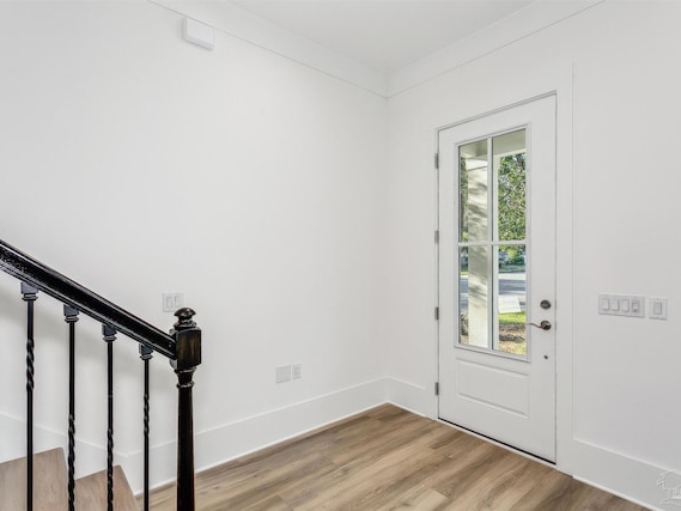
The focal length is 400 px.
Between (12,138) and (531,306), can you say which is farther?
(531,306)

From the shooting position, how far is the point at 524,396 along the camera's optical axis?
257 centimetres

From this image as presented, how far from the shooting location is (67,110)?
1.98m

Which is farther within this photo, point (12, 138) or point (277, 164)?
point (277, 164)

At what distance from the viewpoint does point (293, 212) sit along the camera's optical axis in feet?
9.34

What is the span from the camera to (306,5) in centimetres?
252

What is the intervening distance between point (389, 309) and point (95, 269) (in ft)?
7.33

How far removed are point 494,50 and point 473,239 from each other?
1301 mm

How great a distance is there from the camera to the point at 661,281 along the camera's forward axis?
2.02 m

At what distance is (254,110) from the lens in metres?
2.64

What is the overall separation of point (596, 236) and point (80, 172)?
2.80 metres

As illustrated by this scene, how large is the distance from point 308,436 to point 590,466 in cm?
175

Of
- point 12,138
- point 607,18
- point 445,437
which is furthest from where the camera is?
point 445,437

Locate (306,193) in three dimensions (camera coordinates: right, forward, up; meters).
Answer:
(-0.25, 2.93, 0.46)

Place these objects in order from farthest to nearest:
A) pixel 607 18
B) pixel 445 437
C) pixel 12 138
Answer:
1. pixel 445 437
2. pixel 607 18
3. pixel 12 138

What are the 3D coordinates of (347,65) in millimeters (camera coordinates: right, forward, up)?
(58, 3162, 1520)

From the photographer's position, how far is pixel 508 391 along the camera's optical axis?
8.72 feet

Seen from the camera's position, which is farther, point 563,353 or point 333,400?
point 333,400

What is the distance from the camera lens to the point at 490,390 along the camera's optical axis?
2.76 metres

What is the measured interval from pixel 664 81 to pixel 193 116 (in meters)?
2.56

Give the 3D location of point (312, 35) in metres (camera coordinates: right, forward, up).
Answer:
(-0.20, 2.85, 1.59)

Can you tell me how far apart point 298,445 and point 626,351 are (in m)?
2.05

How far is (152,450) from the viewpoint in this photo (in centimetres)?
222
